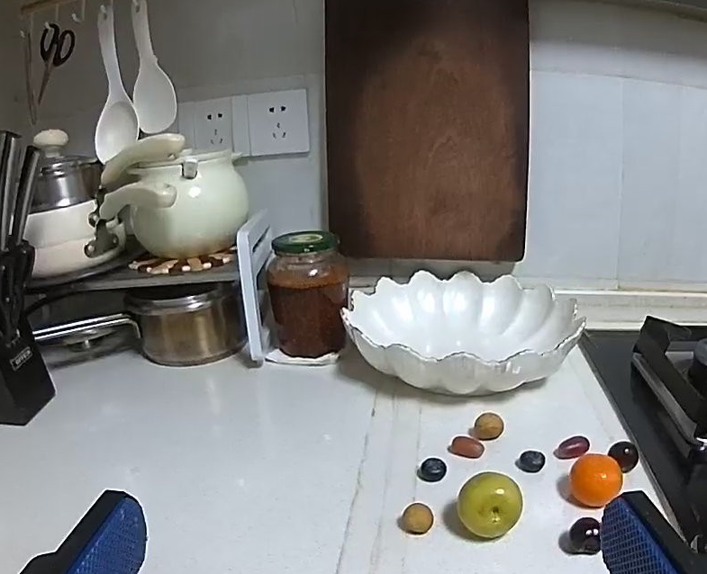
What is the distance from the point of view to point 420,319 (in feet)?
2.418

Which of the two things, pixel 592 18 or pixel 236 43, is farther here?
pixel 236 43

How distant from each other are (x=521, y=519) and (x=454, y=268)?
44.7 centimetres

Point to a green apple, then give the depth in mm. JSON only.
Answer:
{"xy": [488, 506], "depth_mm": 357}

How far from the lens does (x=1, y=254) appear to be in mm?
506

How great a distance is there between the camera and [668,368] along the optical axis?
20.28 inches

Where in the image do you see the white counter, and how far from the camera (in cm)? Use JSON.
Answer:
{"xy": [217, 446], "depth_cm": 50.7}

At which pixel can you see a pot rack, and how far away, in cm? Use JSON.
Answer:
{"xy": [95, 279], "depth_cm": 64.5}

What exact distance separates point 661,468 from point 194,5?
81.7cm

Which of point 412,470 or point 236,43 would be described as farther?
point 236,43

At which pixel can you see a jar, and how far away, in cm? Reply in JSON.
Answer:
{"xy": [308, 305], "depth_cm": 65.8}

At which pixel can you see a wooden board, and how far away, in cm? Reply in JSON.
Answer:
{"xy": [425, 131], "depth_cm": 70.4}

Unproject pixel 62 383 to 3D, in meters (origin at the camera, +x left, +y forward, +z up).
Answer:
(0.382, 0.646, -0.119)

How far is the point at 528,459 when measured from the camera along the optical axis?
44.2cm

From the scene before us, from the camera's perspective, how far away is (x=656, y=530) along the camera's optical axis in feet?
0.282

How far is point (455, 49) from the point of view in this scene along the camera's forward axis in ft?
2.180

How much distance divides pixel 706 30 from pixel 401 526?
2.513 feet

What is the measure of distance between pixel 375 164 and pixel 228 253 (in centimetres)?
22.5

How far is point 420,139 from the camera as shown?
707 millimetres

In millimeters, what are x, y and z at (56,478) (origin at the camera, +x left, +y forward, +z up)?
(287, 453, -176)

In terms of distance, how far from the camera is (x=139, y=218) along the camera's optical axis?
0.654 m

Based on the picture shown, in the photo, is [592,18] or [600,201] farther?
[600,201]

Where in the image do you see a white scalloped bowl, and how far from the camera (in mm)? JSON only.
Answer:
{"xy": [464, 329], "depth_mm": 732}
